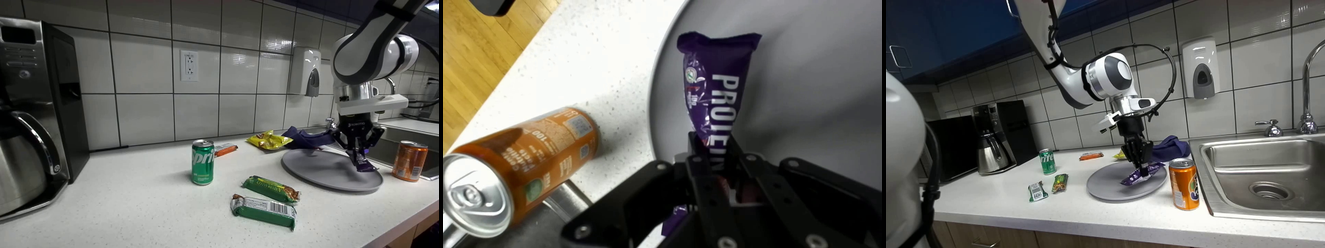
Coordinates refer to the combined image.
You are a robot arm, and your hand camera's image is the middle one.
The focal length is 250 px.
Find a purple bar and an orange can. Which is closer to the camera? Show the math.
Purple bar: at (717, 86), depth ~ 13.4 cm
Orange can: at (535, 151), depth ~ 16.0 cm
Comparison: 13.4 < 16.0
Closer to the camera: purple bar
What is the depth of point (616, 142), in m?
0.23
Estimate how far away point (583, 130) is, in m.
0.21
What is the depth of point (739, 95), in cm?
13.7
